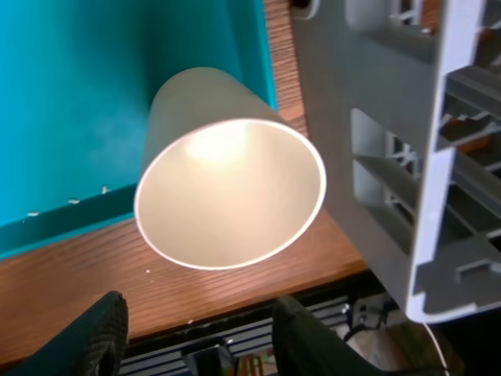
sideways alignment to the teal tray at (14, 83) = Left 0.096 m
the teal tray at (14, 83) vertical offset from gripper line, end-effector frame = Up 0.045 m
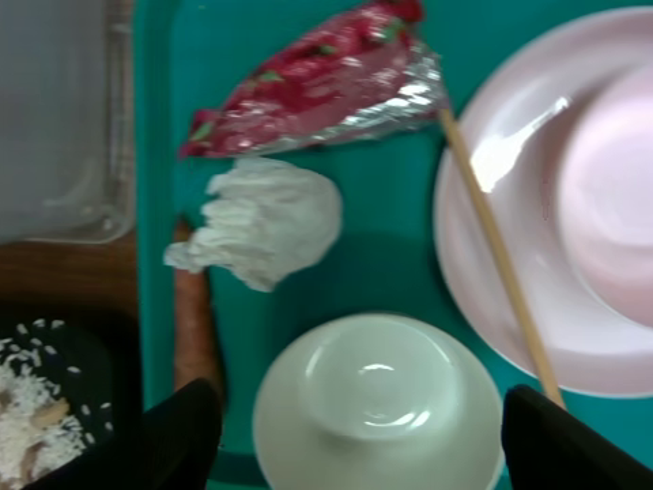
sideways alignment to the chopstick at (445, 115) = Right 0.038 m
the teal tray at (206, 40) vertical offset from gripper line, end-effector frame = Up 0.068 m
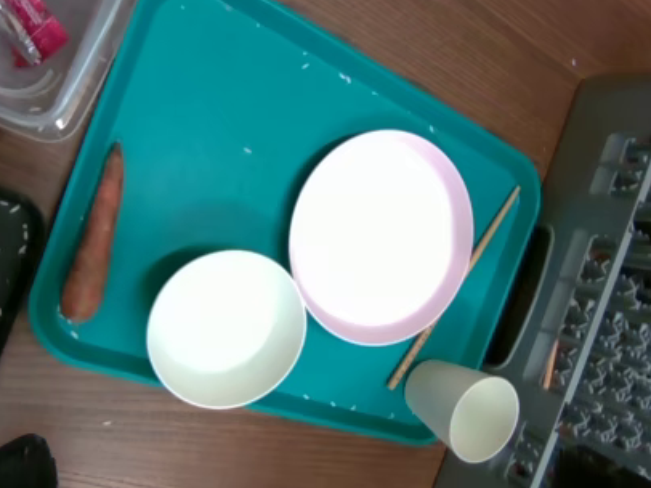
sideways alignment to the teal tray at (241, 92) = Left 0.049 m
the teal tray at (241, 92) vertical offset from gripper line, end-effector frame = Up 0.025 m
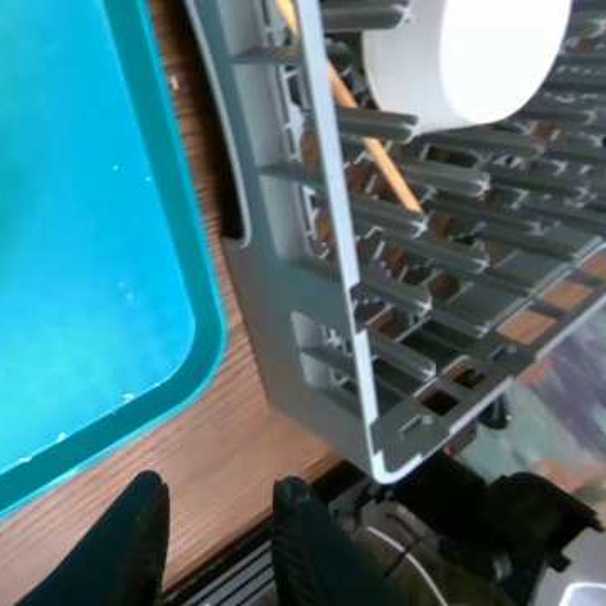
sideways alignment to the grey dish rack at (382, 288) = Right 0.097 m
